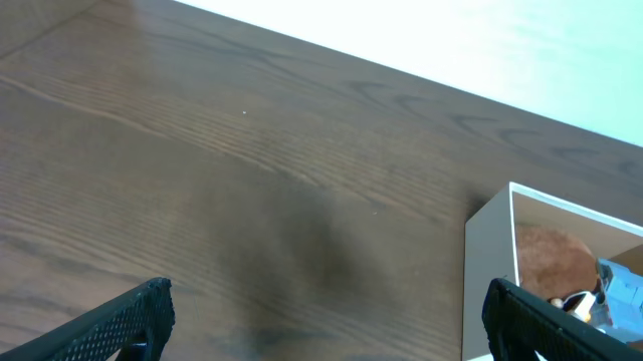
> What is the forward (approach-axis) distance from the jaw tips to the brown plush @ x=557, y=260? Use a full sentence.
In the gripper's forward direction, the gap from the tips to the brown plush @ x=557, y=260 measures 20.8 centimeters.
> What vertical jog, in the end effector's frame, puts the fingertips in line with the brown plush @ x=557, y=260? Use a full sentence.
The up/down offset of the brown plush @ x=557, y=260 from the tool axis, in the tool frame, is 16.0 centimeters down.
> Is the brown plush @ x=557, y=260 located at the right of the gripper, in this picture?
yes
